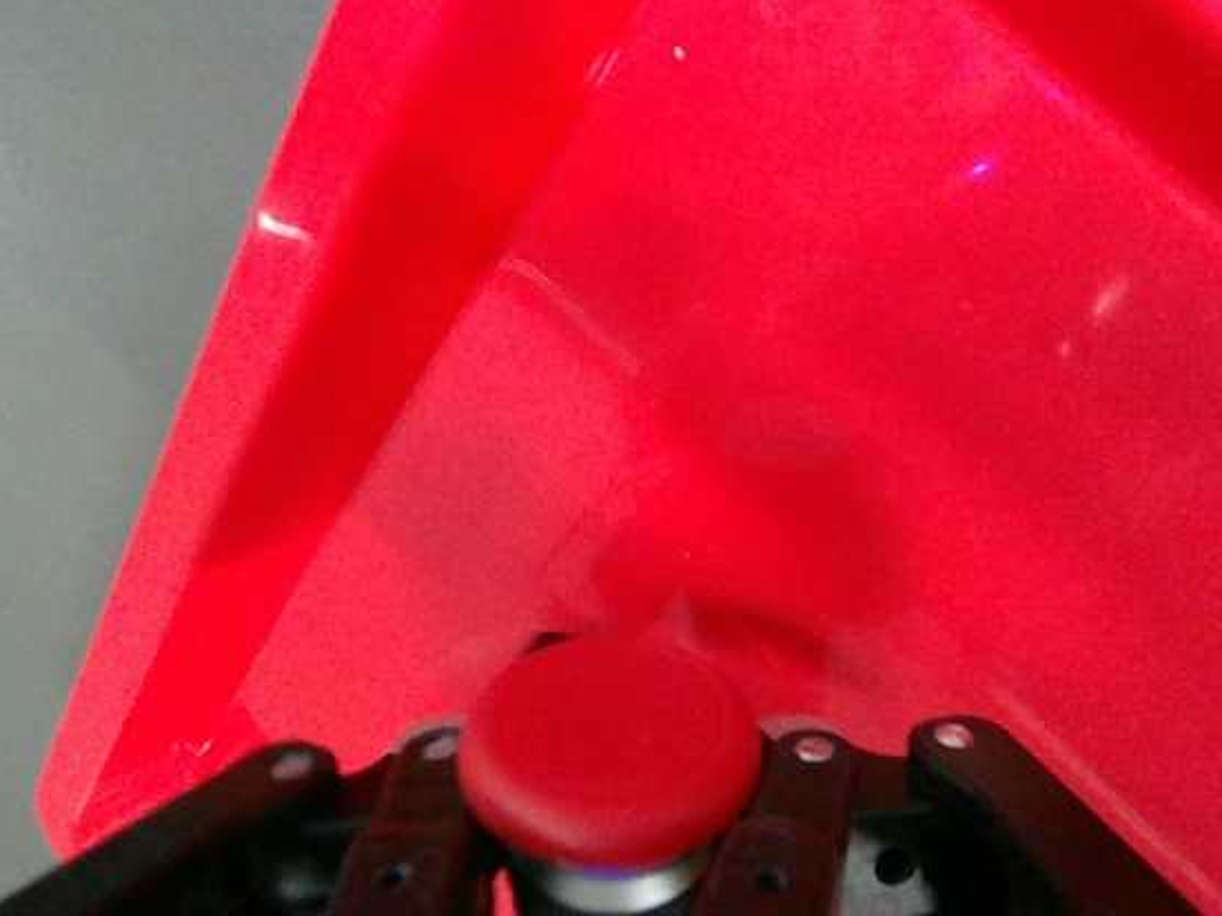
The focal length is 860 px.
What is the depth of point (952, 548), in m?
0.135
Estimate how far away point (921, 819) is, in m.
0.101
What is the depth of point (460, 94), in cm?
11.6
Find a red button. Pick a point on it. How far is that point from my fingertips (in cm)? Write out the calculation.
Where the fingertips would meet: at (607, 718), depth ≈ 16.4 cm
Red button: at (611, 746), depth ≈ 10.3 cm
Ahead = object depth - fingertip depth = 10.3 - 16.4 = -6.1 cm
Right of the fingertips ≈ 0.4 cm
Down from the fingertips ≈ -2.0 cm
Total distance = √(ahead² + right² + down²) = √((-6.1)² + 0.4² + (-2.0)²) = 6.4 cm
